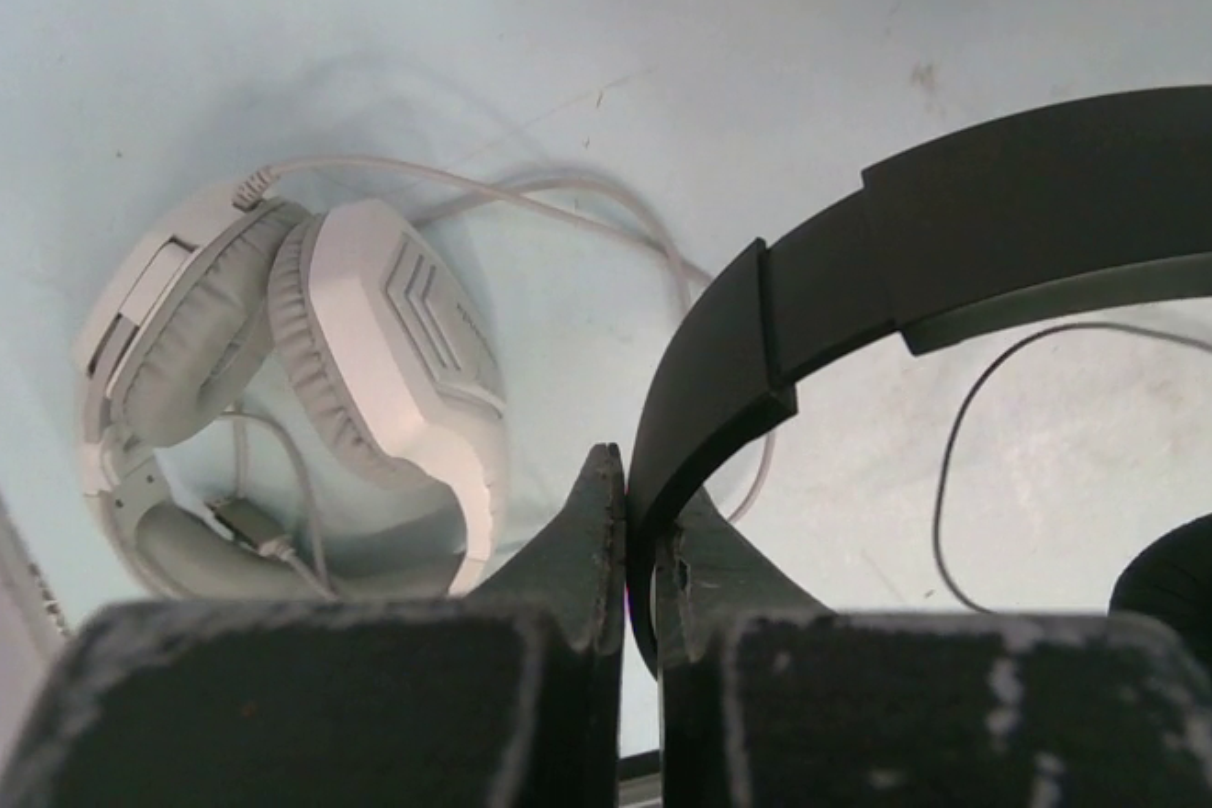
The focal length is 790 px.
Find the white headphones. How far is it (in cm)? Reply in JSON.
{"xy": [254, 280], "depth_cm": 28.8}
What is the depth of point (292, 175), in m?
0.364
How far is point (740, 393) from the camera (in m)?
0.086
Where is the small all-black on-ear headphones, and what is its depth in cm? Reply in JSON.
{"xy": [1200, 191], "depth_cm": 7.1}
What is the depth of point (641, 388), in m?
0.366
